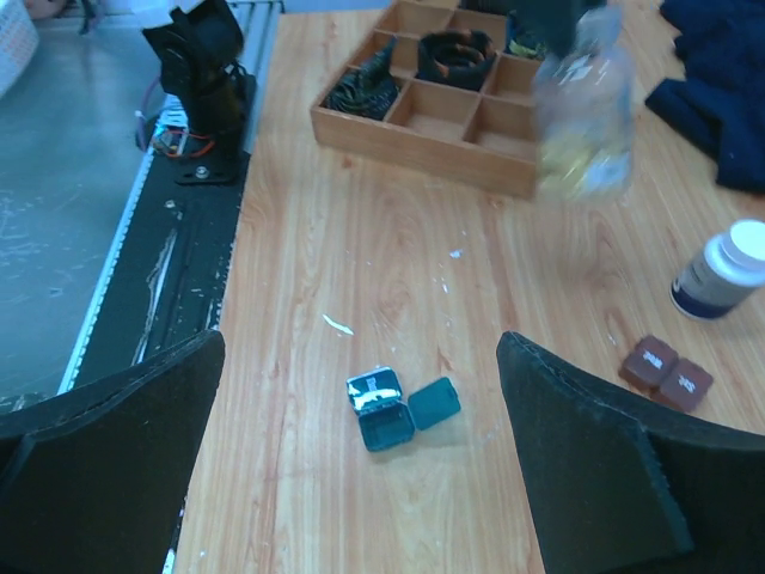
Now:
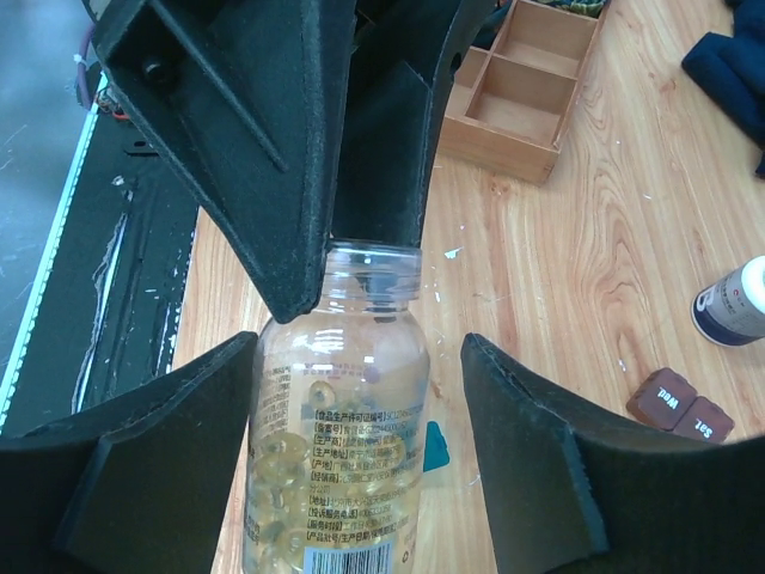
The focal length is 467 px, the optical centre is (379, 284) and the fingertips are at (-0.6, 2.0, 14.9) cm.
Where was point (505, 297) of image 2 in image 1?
[504, 287]
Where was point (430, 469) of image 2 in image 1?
[442, 419]
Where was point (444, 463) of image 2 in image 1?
[454, 411]
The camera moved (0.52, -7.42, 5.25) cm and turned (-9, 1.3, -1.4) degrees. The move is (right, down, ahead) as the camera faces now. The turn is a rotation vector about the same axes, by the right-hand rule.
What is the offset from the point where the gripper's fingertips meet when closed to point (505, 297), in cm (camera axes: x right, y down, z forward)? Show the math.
In image 1: (504, 287)
Lens distortion: small
With the camera's turn undone = (504, 287) rotated by (9, -1.3, 1.4) degrees = (495, 216)
Shift in y = 216 - 297 = -81 px
Pixels from centre = 216 - 284 = -68 px
Depth = (focal length × move down - pixels from centre × move ahead) / shift = (467 × (-7.42) - (-68) × 5.25) / (-81) = (-3465.14 - (-357)) / (-81) = -3108.14 / (-81) = 38.4 cm
Right of the camera = (x - centre x) × depth / focal length = (505 - 379) × 38.4 / 467 = 10.4 cm
Down from the camera = (y - centre y) × depth / focal length = (297 - 284) × 38.4 / 467 = 1.1 cm
Offset = (right, down, depth) - fingertips = (10.4, 1.1, 38.4) - (-0.6, 2.0, 14.9) = (11.0, -0.9, 23.5) cm
Between the fingers? no
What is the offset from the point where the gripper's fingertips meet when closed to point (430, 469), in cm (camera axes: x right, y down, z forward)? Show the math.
In image 1: (442, 419)
Lens distortion: small
With the camera's turn undone = (442, 419) rotated by (9, -1.3, 1.4) degrees = (427, 343)
Shift in y = 343 - 469 = -126 px
Pixels from centre = 343 - 284 = 59 px
Depth = (focal length × move down - pixels from centre × move ahead) / shift = (467 × (-7.42) - 59 × 5.25) / (-126) = (-3465.14 - 309.75) / (-126) = -3774.89 / (-126) = 30.0 cm
Right of the camera ≈ 3.4 cm
Down from the camera ≈ 12.0 cm
Offset = (right, down, depth) - fingertips = (3.4, 12.0, 30.0) - (-0.6, 2.0, 14.9) = (4.0, 10.0, 15.1) cm
Between the fingers? no
